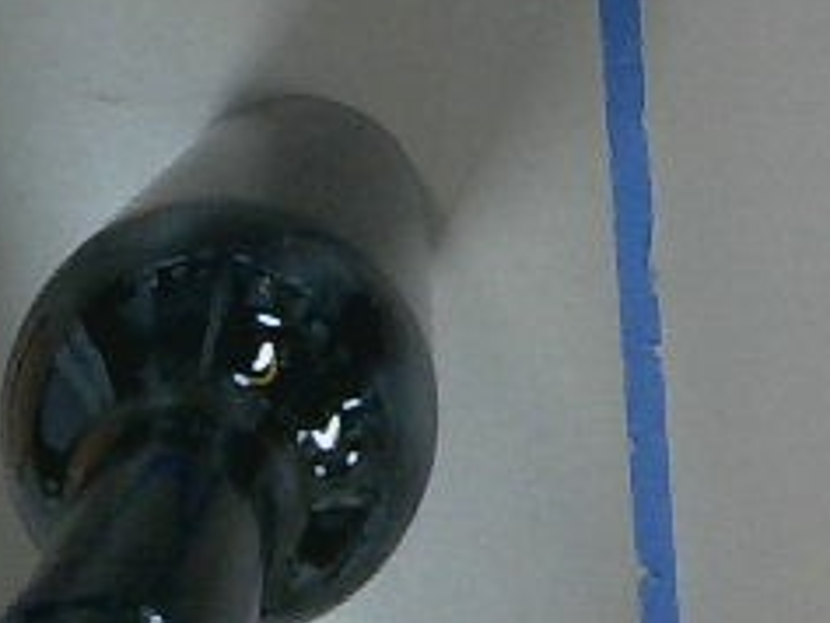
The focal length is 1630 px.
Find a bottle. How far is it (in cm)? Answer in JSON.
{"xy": [218, 386], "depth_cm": 24.4}
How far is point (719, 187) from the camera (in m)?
0.41
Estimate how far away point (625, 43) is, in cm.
40.4
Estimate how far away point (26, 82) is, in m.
0.42
